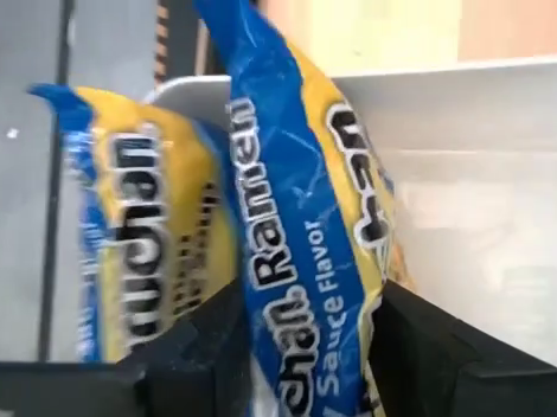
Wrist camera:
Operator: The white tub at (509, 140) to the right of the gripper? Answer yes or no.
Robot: yes
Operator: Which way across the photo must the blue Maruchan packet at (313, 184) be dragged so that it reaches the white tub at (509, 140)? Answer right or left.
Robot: right
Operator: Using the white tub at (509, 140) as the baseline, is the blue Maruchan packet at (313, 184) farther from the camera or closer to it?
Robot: closer
